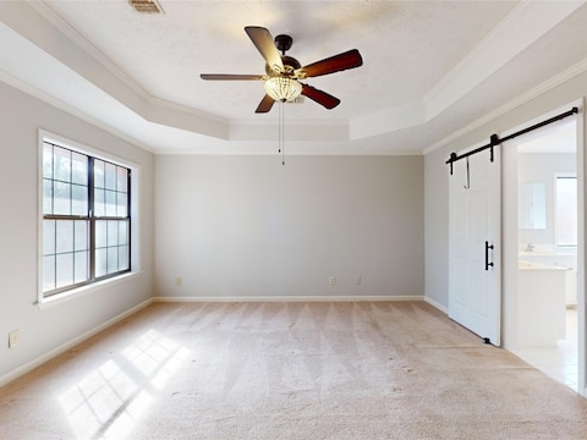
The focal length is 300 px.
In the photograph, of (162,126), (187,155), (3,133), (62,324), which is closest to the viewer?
(3,133)

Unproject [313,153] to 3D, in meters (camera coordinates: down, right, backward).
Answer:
(-1.09, 0.34, -4.98)

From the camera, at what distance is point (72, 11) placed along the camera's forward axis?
2.08 m

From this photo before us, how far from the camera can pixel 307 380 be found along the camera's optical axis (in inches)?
100

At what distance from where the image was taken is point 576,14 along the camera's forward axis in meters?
1.69

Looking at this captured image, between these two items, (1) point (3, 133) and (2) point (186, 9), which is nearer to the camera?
(2) point (186, 9)

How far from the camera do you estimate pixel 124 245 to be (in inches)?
177

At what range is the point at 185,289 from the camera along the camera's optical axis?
5.02 metres

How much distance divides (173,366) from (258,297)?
2.23m

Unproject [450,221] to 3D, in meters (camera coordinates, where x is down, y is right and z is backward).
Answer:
(0.03, 2.16, -4.11)

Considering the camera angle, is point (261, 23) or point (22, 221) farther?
point (22, 221)

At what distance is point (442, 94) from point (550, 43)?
1228mm

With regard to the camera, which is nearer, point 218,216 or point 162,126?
point 162,126

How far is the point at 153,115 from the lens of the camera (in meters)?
3.61

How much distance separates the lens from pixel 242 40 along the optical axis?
2404mm

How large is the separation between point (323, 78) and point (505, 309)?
3044 mm

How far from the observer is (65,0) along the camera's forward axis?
1986mm

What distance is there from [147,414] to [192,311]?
2422 millimetres

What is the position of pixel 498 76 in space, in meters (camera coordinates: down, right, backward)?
(-1.17, 1.67, -2.43)

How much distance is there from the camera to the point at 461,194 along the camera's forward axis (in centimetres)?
386

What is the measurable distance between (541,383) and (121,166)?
5275mm

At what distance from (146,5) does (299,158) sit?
3.22 metres

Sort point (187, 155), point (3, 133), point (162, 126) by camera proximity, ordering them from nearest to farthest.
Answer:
point (3, 133) → point (162, 126) → point (187, 155)
